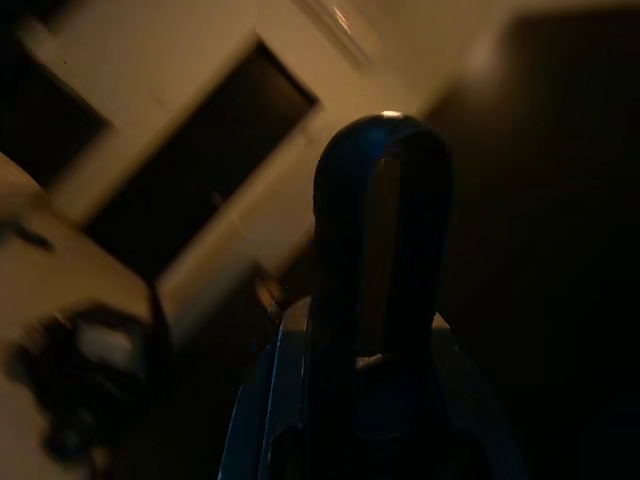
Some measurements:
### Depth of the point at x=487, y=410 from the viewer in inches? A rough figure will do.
roughly 3 in

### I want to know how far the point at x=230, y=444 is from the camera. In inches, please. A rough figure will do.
roughly 3 in

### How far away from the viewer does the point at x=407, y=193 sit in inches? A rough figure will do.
roughly 3 in

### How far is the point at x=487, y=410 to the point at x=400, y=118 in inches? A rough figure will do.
roughly 2 in

